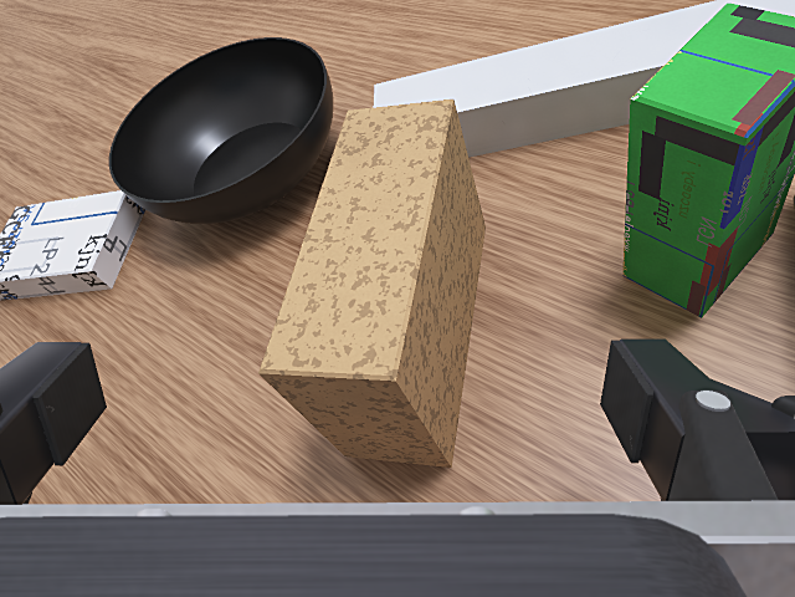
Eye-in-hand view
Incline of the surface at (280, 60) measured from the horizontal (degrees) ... 74°
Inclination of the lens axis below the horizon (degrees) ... 52°
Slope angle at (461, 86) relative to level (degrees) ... 0°
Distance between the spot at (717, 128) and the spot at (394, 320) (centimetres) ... 7.8 centimeters
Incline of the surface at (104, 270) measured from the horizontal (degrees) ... 90°
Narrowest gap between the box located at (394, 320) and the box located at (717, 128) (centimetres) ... 4.6 centimeters
